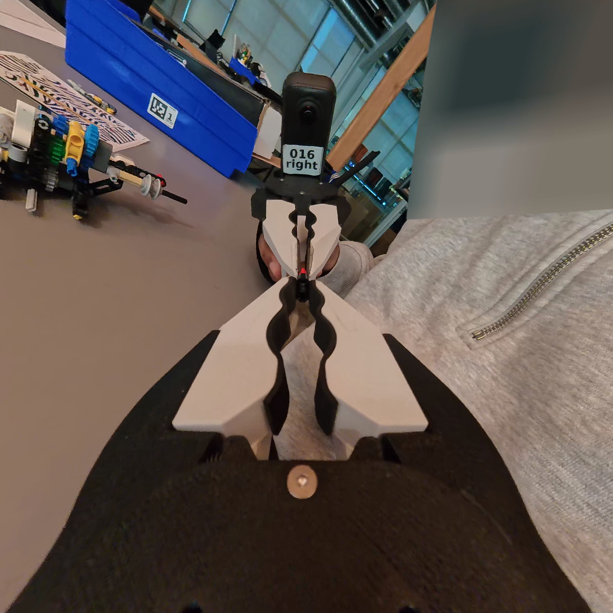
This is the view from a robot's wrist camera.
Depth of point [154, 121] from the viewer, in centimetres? 42.8
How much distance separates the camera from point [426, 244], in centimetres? 26.4
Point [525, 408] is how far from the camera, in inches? 5.5
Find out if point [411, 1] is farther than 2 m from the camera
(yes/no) Yes.
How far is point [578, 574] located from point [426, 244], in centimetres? 23.6
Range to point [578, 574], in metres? 0.100
